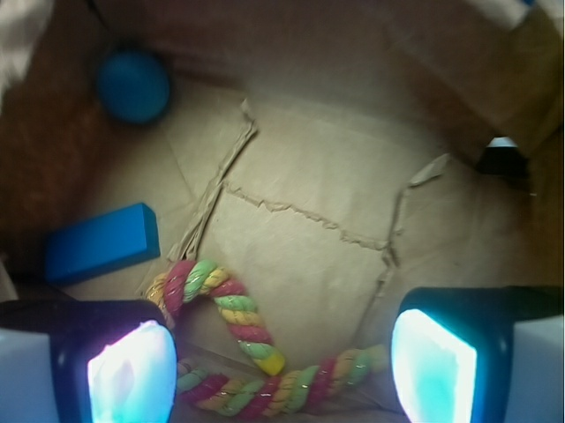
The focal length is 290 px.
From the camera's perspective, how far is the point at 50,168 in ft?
0.54

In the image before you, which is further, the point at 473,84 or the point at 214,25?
the point at 214,25

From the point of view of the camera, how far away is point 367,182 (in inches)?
6.90

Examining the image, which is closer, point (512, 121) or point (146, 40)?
point (512, 121)

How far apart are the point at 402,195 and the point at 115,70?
0.588 ft

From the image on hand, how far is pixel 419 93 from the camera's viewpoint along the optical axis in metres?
0.16

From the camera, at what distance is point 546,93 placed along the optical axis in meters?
0.10

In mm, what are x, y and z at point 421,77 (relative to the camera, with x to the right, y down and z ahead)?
(83, -75, 152)

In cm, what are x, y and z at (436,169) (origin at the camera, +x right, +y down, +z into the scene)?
(9.6, -2.6, 16.2)

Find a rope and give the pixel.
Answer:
(256, 334)

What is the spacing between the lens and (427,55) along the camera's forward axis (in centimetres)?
13.6

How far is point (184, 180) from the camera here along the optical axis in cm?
17.5

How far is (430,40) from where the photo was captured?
0.417 feet

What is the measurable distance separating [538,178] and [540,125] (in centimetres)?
2.9

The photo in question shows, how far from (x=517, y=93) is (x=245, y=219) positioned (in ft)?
0.47

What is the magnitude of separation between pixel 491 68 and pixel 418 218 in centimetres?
8.6

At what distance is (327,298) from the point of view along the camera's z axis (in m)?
0.16
